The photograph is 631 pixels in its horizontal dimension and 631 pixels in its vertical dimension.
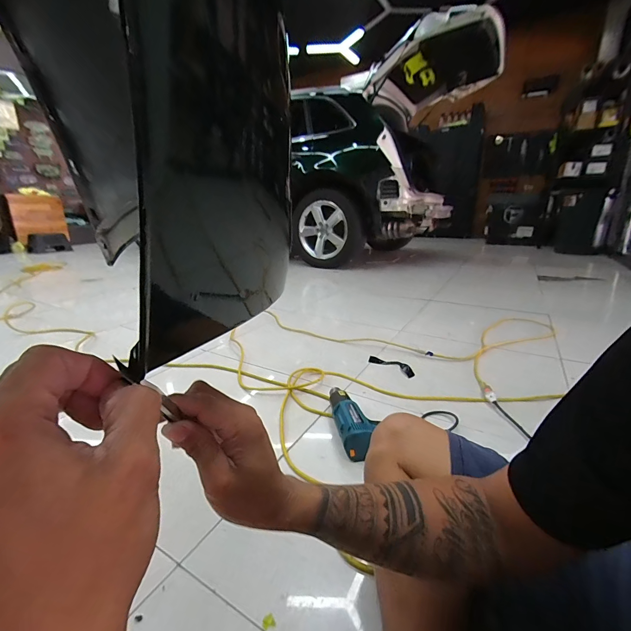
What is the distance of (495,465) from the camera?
456 mm

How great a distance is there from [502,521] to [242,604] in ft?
1.31

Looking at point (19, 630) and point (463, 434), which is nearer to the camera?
point (19, 630)

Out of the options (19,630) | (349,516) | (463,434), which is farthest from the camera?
(463,434)

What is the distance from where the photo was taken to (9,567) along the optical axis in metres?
0.10

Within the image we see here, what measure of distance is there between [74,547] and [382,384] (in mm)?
1005

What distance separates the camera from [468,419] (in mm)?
855

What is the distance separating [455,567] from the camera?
27.0 centimetres

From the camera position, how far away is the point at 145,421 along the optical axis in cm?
13.5

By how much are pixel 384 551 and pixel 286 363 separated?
1.12 m

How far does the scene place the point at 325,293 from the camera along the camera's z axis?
2308 mm

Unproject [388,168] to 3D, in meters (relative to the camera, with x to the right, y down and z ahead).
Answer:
(0.593, -1.191, 2.655)

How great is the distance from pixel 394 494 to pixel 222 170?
47.4cm

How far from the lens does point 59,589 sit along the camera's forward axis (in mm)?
97

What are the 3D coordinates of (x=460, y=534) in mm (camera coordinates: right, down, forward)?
(123, 185, 277)

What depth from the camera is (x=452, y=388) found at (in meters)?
1.05

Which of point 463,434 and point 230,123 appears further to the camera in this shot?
point 463,434

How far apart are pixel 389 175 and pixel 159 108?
255.4cm

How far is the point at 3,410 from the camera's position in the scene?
11.1cm

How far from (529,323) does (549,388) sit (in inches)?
26.12

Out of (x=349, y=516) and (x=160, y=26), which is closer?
(x=349, y=516)

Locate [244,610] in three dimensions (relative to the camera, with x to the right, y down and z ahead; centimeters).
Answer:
(-9.9, 41.5, 46.0)

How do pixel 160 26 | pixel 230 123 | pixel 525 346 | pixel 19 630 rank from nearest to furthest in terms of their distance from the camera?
pixel 19 630
pixel 160 26
pixel 230 123
pixel 525 346
